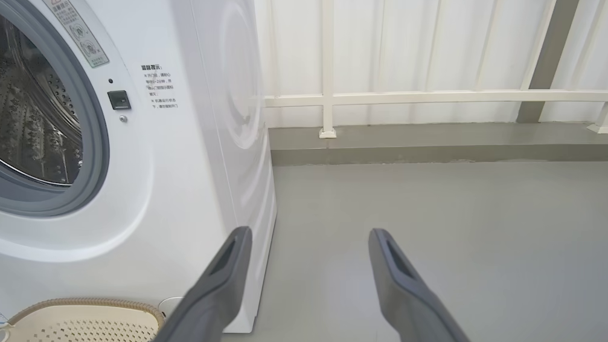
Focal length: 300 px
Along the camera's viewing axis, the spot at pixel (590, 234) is 737 millimetres out.
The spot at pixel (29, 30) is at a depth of 306 millimetres.
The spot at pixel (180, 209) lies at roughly 397 millimetres from the camera.
